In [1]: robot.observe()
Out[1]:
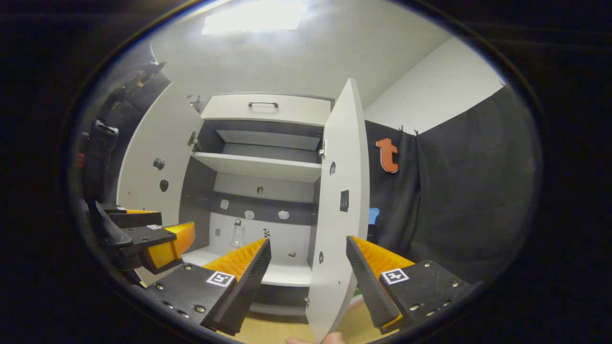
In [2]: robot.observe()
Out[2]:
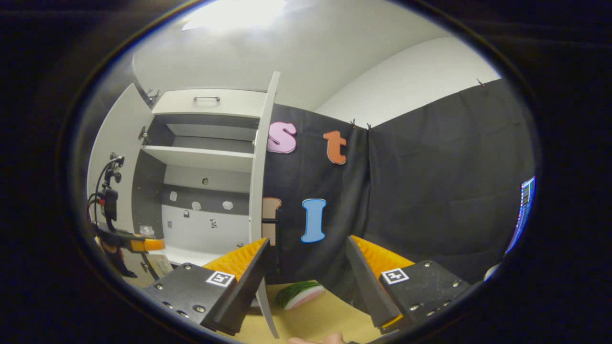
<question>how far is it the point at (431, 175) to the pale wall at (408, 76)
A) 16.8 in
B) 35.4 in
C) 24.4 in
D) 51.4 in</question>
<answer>B</answer>
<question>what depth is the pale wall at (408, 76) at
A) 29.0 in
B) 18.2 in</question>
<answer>A</answer>
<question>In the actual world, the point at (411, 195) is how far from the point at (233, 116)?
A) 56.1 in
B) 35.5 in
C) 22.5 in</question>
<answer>B</answer>
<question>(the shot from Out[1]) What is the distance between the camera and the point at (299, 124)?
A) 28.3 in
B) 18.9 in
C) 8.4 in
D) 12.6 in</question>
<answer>B</answer>
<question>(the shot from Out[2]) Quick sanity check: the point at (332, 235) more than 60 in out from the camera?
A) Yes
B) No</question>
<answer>B</answer>
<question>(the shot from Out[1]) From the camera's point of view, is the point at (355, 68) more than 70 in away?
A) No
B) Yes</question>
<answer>A</answer>
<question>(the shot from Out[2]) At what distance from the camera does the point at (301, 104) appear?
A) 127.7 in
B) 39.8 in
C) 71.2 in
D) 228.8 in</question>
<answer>C</answer>
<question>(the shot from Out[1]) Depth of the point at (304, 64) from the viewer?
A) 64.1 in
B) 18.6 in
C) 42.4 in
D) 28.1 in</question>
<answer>C</answer>
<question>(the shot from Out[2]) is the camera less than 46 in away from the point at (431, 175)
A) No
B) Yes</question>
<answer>B</answer>
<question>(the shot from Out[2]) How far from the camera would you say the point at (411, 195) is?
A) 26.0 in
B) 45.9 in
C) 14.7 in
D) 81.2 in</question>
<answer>A</answer>
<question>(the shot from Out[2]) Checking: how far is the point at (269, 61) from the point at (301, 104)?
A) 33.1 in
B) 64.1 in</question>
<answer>A</answer>
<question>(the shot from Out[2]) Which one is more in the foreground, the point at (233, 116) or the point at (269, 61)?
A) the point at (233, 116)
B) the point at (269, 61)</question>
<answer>A</answer>
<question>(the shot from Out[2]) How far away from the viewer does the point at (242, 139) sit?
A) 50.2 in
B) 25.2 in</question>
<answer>B</answer>
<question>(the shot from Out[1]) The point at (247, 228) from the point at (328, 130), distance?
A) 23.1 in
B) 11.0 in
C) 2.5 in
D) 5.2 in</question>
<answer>A</answer>
